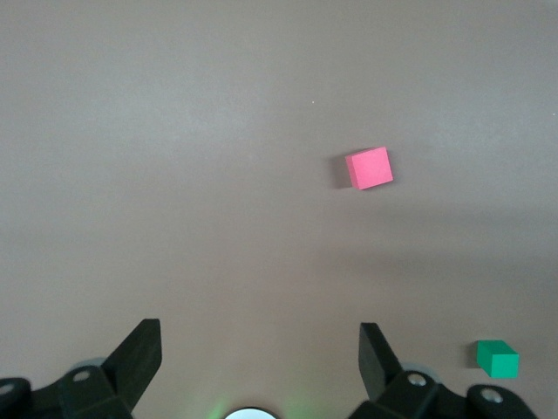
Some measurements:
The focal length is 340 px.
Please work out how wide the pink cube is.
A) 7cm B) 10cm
A
